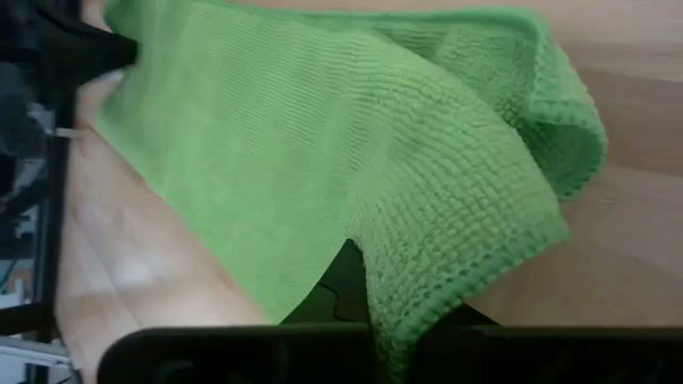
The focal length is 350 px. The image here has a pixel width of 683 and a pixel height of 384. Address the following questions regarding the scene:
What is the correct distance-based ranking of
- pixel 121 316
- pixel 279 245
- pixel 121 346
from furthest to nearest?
pixel 121 316, pixel 279 245, pixel 121 346

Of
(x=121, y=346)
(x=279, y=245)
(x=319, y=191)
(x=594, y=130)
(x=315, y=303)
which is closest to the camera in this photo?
(x=121, y=346)

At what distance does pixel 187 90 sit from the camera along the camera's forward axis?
249 mm

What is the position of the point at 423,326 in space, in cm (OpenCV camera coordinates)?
(1.5, 2.3, 6.1)

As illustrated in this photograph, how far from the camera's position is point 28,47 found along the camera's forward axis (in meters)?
0.24

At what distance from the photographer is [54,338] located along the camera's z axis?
539 mm

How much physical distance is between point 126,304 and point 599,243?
1.291 ft

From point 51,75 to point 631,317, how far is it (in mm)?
359

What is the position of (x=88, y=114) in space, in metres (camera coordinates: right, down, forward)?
(-0.319, -0.100, 0.438)

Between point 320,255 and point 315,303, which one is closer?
point 315,303

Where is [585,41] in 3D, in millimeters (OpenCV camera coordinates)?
(75, -46, 104)

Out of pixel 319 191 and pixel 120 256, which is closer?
pixel 319 191

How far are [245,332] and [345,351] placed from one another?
11 mm

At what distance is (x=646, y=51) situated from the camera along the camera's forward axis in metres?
0.10

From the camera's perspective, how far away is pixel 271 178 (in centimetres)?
18.9

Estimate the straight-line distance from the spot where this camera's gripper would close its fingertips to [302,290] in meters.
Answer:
0.08

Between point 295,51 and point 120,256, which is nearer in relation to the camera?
point 295,51

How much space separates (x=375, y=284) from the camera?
0.262ft

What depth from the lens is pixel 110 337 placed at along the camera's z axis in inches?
14.93

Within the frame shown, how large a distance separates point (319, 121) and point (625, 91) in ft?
0.36

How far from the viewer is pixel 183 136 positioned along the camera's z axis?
25.5cm

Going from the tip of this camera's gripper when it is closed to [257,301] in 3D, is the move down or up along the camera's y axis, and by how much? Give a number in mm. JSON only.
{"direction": "down", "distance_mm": 44}

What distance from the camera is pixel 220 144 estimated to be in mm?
221

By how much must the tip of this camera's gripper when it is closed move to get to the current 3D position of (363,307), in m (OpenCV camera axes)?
(-0.006, 0.003, -0.043)

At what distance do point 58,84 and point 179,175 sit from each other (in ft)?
0.40

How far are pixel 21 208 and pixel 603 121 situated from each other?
0.65 m

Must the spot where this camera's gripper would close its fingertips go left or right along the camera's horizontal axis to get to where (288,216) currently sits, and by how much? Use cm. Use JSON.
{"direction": "left", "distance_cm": 3.7}
